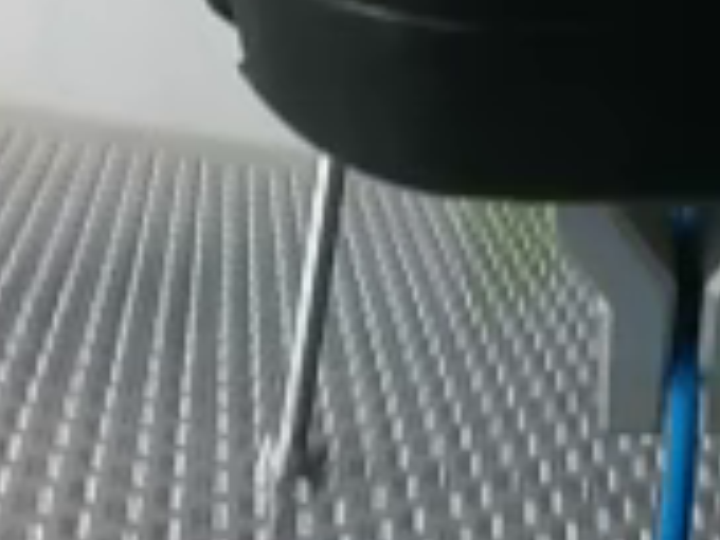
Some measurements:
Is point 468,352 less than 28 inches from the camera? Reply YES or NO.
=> YES
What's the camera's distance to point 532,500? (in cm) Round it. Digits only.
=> 42
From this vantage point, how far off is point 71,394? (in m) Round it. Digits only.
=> 0.45
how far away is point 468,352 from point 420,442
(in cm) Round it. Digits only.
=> 9
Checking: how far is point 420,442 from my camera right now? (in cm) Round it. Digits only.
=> 46
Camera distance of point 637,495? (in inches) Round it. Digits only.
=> 17
